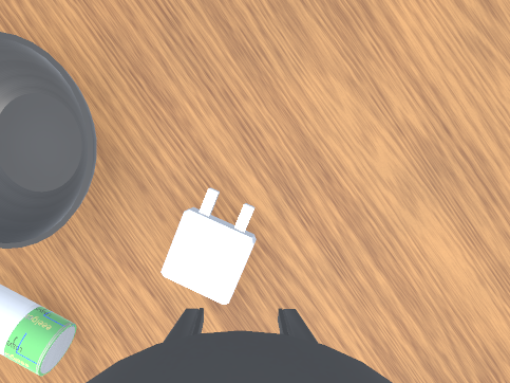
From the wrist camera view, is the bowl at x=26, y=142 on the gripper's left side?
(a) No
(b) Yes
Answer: (b) Yes
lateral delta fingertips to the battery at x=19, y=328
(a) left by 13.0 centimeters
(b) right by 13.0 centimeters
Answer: (a) left by 13.0 centimeters
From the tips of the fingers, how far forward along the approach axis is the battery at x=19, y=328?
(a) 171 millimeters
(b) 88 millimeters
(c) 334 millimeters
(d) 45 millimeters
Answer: (b) 88 millimeters
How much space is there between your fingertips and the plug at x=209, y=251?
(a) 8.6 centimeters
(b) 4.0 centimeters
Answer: (a) 8.6 centimeters
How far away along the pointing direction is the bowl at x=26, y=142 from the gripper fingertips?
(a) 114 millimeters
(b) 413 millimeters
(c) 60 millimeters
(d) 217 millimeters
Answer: (a) 114 millimeters
